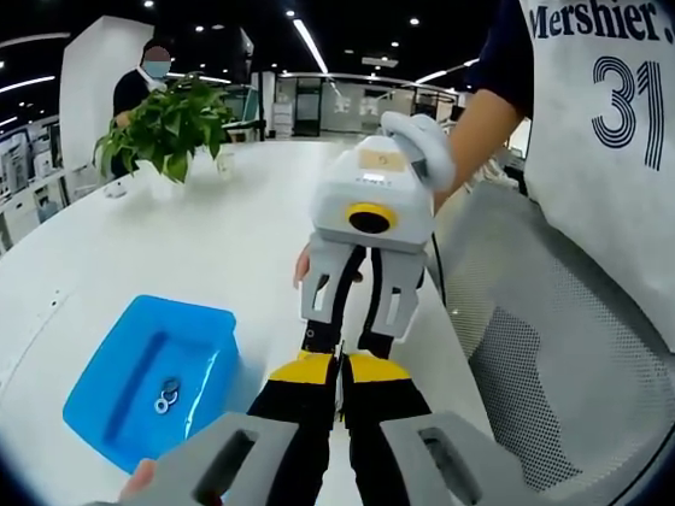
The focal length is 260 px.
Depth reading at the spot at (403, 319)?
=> 6.4 inches
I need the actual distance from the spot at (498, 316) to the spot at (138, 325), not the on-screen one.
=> 16.2 inches
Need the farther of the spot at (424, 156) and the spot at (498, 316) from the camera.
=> the spot at (498, 316)
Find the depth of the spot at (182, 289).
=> 11.7 inches
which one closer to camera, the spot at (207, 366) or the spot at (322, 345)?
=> the spot at (322, 345)
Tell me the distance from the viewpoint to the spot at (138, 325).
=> 7.7 inches
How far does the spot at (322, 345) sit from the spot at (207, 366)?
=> 5.1 inches
